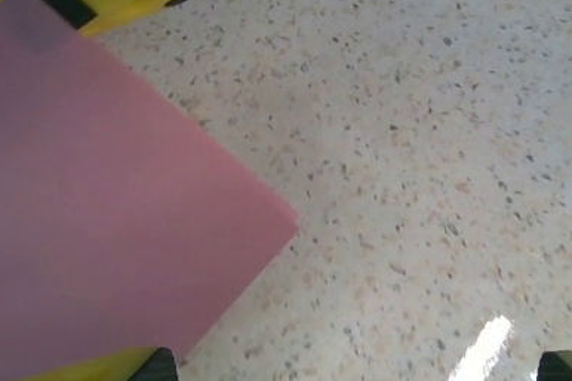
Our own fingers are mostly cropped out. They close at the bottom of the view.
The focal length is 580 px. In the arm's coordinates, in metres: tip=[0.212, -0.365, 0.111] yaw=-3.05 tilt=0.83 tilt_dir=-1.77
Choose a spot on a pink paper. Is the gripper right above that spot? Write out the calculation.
Pink paper: pixel (62, 223)
Where the gripper would land: (262, 365)
Offset right in the image ≈ -0.064 m
Offset up in the image ≈ 0.042 m
Image right, in the arm's axes = (cos(yaw), sin(yaw)) = (cos(-3.05), sin(-3.05)) = (-0.996, -0.091)
Image up, in the arm's axes = (-sin(yaw), cos(yaw)) = (0.091, -0.996)
Move = offset right * image right + offset up * image up = -0.064 * (-0.996, -0.091) + 0.042 * (0.091, -0.996) = (0.068, -0.036) m
Goal = tip + move = (0.212, -0.365) + (0.068, -0.036) = (0.280, -0.401) m
Length of the move = sqrt(0.068^2 + (-0.036)^2) = 0.077 m
Lined up (within 0.02 m)? 0.077 >= 0.02, so no
